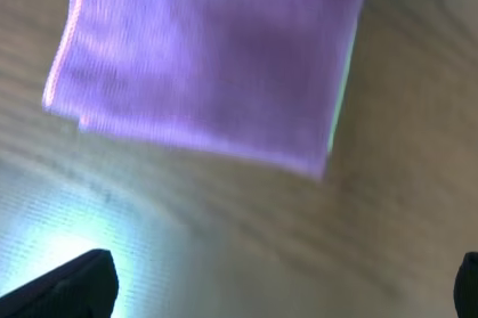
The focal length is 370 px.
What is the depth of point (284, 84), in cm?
22.0
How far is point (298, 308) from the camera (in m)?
0.283
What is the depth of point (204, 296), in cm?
26.6
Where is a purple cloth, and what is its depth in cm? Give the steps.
Location: (202, 54)
Edge pixels: (70, 12), (344, 67)
Size in the image = sqrt((344 - 70)^2 + (67 - 12)^2) = 279 px
True size ≈ 15.1 cm
Distance = focal length * true size / size in the image = 370 * 15.1 / 279 = 20.0 cm
